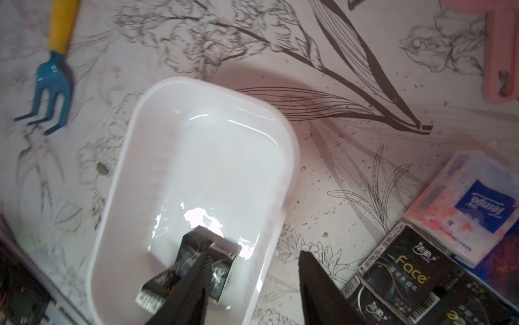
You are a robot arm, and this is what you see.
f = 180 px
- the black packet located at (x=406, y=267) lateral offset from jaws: right by 13.5 cm
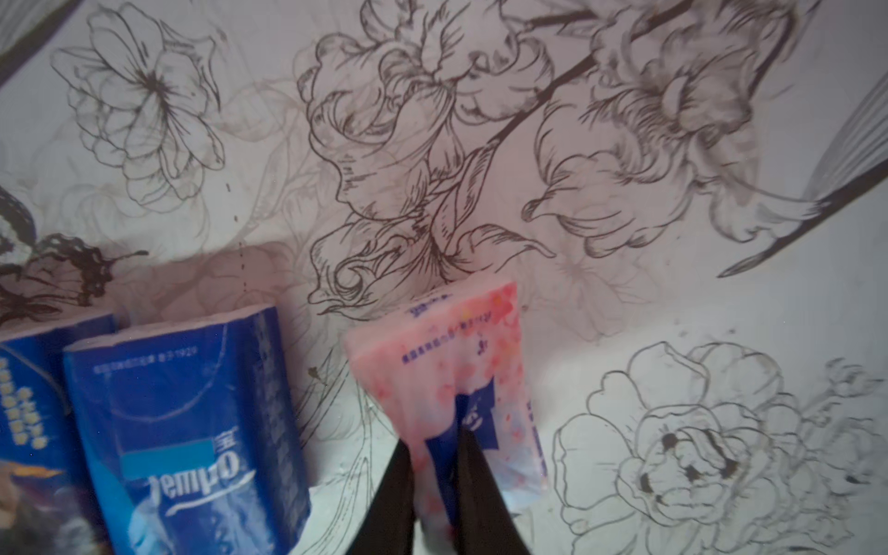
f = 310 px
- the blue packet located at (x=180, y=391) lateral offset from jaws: left by 7.4 cm
